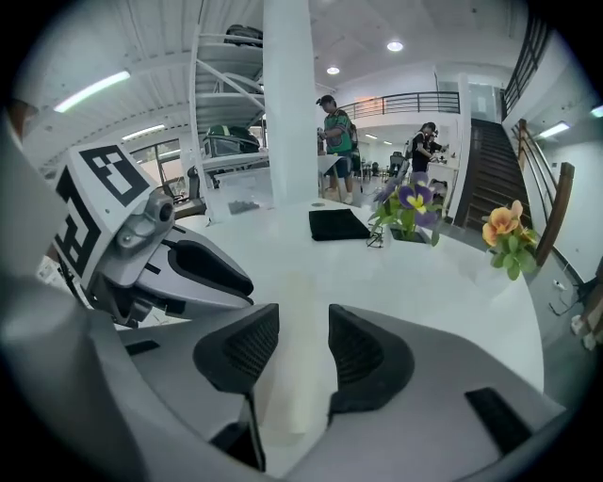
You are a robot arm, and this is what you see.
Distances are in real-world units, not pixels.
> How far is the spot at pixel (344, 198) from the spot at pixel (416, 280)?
~212.5 centimetres
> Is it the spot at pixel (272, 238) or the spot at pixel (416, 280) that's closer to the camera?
the spot at pixel (416, 280)
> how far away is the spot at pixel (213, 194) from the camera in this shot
~92.0 centimetres
